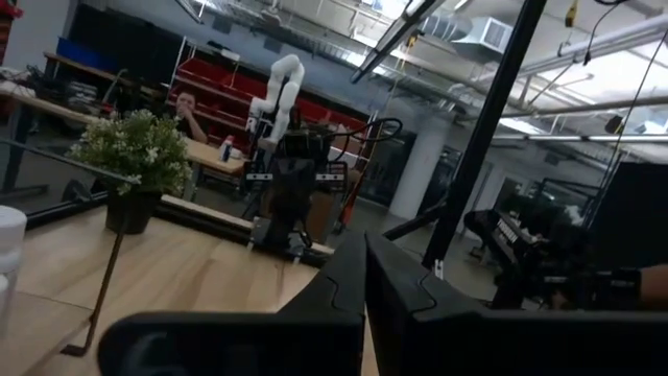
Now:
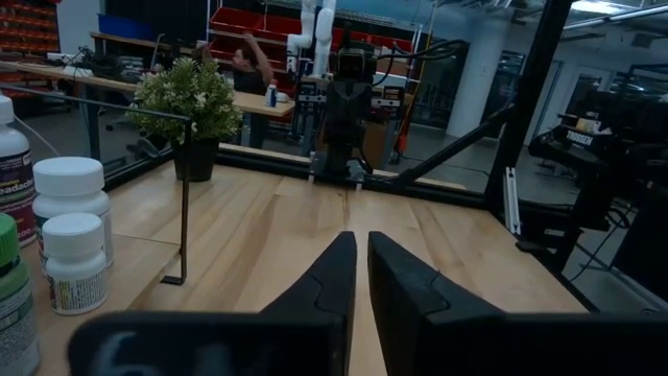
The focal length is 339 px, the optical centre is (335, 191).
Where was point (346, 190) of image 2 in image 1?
[283, 262]
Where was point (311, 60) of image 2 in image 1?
[271, 123]
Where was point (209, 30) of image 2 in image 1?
[175, 76]
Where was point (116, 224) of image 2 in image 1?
[23, 274]
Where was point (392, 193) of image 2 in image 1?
hidden
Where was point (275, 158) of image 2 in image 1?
[216, 218]
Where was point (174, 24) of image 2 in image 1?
[140, 63]
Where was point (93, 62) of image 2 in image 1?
[39, 83]
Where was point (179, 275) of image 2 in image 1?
[82, 344]
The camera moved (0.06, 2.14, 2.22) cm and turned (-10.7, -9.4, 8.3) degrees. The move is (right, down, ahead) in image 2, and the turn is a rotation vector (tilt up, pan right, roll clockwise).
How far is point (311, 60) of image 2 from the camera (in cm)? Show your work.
Match in image 1: (271, 123)
Lens distortion: small
Without the rotation = (271, 123) rotated by (10.7, 9.4, -8.3) degrees = (311, 62)
Disparity in y = 62 - 60 = 2 px, too small to triangulate
Estimated depth ≈ 243.9 cm
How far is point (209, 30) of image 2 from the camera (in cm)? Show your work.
Match in image 1: (175, 76)
Lens distortion: small
Without the rotation = (175, 76) rotated by (10.7, 9.4, -8.3) degrees = (210, 32)
Disparity in y = 32 - 30 = 2 px, too small to triangulate
Estimated depth ≈ 445.8 cm
